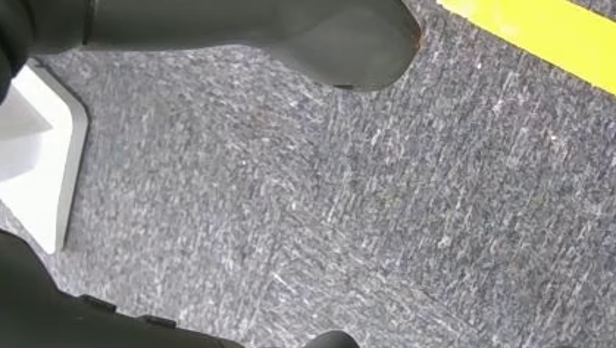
### Is point (63, 99) in front of point (559, 84), as seen from the camera? Return a boolean.
False

### Order point (199, 290) and point (571, 237) by distance to the camera: which is closest?
Point (571, 237)

### Relative to point (546, 278), how far back does point (131, 278) sit?
49.9 cm

### I'd like the distance from the camera to point (399, 335).
72.5 cm

